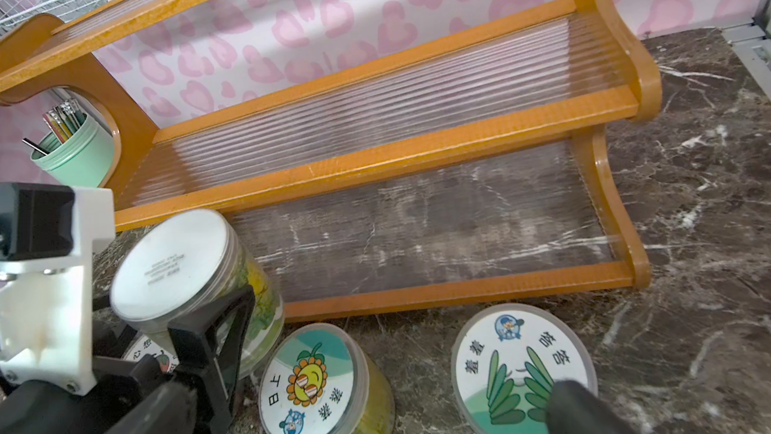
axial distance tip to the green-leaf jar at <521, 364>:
104 millimetres
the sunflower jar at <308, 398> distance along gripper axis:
118 millimetres
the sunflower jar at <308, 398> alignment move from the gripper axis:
left by 42 millimetres / down by 159 millimetres
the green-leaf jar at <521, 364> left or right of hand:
right
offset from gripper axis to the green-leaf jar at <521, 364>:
right by 98 millimetres / down by 108 millimetres
